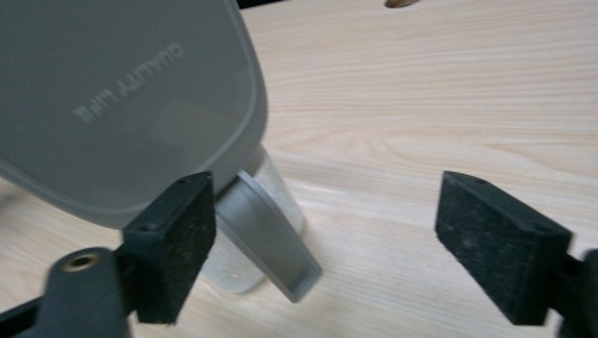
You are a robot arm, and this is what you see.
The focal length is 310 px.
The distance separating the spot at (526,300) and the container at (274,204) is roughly 8.2 centimeters.
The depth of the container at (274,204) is 12.1 centimeters.
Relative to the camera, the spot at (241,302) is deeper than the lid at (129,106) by 9.0 centimeters.
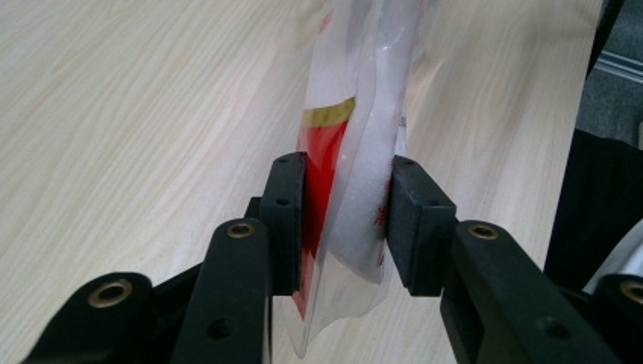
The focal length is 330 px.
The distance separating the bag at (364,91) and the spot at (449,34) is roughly 26.5 centimeters.
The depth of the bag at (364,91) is 9.3 centimeters.
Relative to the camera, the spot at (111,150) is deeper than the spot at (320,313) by 14.7 centimeters.
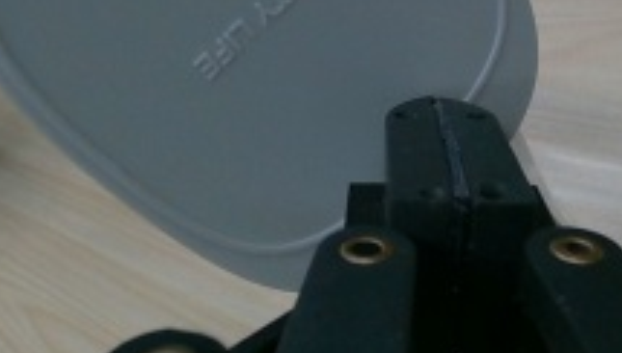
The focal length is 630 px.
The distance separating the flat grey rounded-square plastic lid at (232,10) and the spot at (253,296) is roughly 18.3 centimeters.
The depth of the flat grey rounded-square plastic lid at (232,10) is 9.6 centimeters.
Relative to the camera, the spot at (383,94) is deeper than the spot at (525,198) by 3.8 centimeters.
